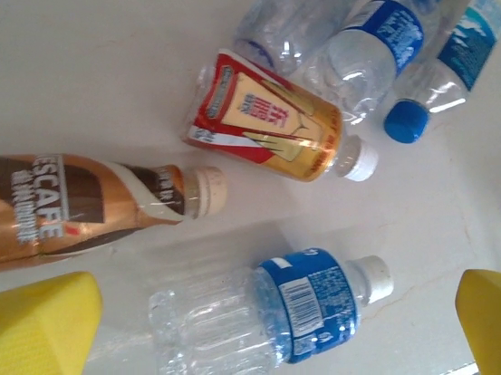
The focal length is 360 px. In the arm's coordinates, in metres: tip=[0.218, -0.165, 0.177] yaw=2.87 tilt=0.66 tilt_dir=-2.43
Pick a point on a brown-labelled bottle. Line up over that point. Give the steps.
Brown-labelled bottle: at (52, 206)
Going straight down, the gripper lands at: (183, 228)
Gap right in the image ~ -0.070 m
Gap up in the image ~ 0.019 m
Image right, in the arm's axes = (cos(yaw), sin(yaw)) = (cos(2.87), sin(2.87)) = (-0.963, 0.268)
Image up, in the arm's axes = (-sin(yaw), cos(yaw)) = (-0.268, -0.963)
Move = gap right * image right + gap up * image up = -0.070 * (-0.963, 0.268) + 0.019 * (-0.268, -0.963) = (0.062, -0.037) m
New position = tip + move = (0.218, -0.165) + (0.062, -0.037) = (0.280, -0.202) m
Length of the move = sqrt(0.062**2 + (-0.037)**2) = 0.072 m
Lined up before the move (within 0.02 m)? 0.072 >= 0.02, so no
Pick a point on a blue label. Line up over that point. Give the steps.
Blue label: at (312, 283)
Going straight down, the gripper lands at: (183, 228)
Gap right in the image ~ 0.067 m
Gap up in the image ~ -0.031 m
Image right, in the arm's axes = (cos(yaw), sin(yaw)) = (cos(2.87), sin(2.87)) = (-0.963, 0.268)
Image up, in the arm's axes = (-sin(yaw), cos(yaw)) = (-0.268, -0.963)
Move = gap right * image right + gap up * image up = 0.067 * (-0.963, 0.268) + (-0.031) * (-0.268, -0.963) = (-0.056, 0.048) m
New position = tip + move = (0.218, -0.165) + (-0.056, 0.048) = (0.162, -0.117) m
Length of the move = sqrt((-0.056)**2 + 0.048**2) = 0.074 m
Lined up before the move (within 0.02 m)? 0.074 >= 0.02, so no
